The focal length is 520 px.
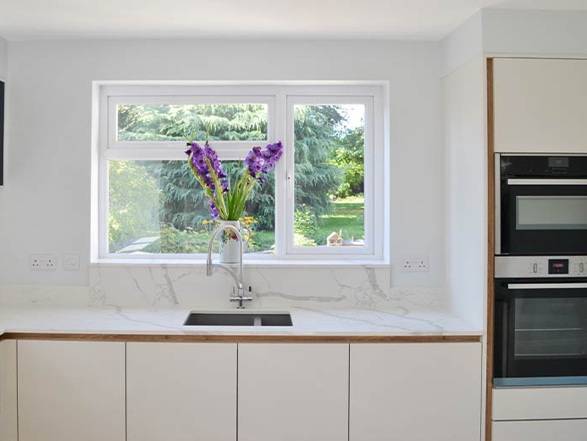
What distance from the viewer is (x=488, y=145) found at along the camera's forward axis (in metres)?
2.47

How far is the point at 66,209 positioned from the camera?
283 centimetres

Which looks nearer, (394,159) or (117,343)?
(117,343)

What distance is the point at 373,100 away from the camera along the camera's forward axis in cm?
308

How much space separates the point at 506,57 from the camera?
248 centimetres

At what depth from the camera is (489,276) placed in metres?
2.48

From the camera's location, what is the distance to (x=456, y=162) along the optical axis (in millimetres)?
2754

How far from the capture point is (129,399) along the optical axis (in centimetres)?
234

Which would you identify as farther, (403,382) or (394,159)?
(394,159)

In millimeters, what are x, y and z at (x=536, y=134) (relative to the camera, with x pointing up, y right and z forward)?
(394, 1110, 2483)

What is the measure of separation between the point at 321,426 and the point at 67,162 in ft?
6.28

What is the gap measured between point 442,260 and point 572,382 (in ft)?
2.72

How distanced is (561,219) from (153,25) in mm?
2182

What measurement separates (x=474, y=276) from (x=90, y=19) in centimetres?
224

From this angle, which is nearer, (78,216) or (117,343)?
(117,343)

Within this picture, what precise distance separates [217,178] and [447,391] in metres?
1.58

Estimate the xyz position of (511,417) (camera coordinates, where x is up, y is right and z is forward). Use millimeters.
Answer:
(-906, 997, 2483)

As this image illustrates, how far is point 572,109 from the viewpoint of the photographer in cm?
249

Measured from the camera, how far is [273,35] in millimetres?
2798

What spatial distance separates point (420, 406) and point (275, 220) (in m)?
1.26

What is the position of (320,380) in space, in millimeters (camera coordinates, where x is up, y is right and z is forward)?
(-725, 121, 2395)
